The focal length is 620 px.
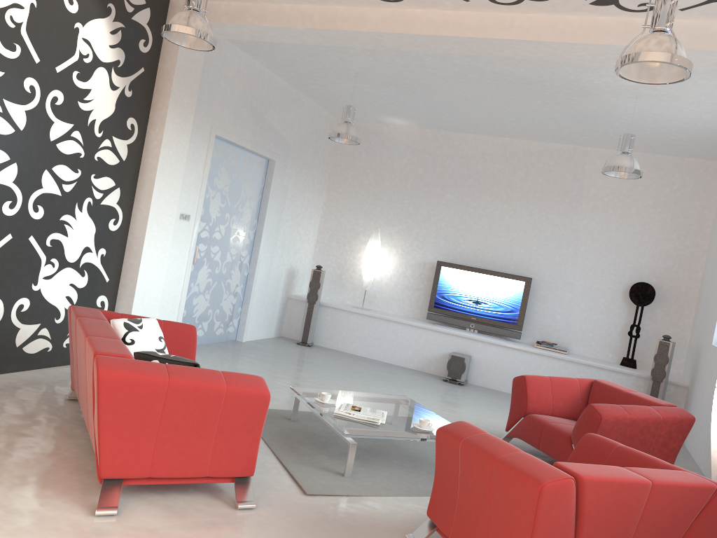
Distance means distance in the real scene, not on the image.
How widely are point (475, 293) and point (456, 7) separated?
15.5ft

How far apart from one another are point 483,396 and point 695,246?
11.3 feet

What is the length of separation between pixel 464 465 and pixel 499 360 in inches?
215

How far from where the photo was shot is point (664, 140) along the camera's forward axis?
24.8 ft

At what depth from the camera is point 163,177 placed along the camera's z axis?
5.97 metres

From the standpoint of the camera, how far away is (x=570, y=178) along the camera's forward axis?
28.5ft

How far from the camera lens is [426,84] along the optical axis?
7098 millimetres

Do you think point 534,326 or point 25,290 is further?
point 534,326

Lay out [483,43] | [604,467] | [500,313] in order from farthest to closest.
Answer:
[500,313]
[483,43]
[604,467]

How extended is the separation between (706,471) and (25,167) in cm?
652

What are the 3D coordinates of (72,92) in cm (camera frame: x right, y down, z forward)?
(-233, -144, 505)

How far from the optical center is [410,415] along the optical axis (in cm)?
485

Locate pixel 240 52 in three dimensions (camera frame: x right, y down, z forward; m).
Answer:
(-1.35, -2.47, 7.11)

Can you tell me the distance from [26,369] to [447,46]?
4411 millimetres

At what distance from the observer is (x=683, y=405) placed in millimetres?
7561

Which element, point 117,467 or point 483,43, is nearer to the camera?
point 117,467

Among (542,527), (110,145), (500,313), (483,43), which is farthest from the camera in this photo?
(500,313)

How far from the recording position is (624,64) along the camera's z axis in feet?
10.8

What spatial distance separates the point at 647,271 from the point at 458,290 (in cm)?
252

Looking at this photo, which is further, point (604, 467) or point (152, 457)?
point (152, 457)

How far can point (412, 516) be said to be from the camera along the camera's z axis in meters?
3.66

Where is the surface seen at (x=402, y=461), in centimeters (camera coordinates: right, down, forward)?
(33, 143, 461)

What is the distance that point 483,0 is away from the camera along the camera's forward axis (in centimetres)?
466
